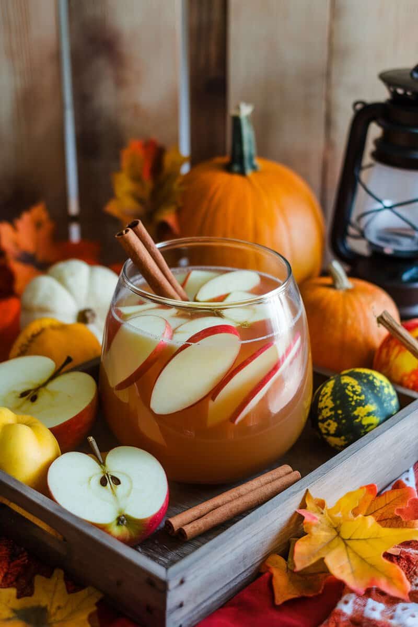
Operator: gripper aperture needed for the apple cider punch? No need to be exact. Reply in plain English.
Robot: Roughly 4 inches.
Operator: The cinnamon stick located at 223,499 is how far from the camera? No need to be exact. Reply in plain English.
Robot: Around 21 inches.
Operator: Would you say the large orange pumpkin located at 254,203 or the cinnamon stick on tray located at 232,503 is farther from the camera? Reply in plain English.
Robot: Probably the large orange pumpkin.
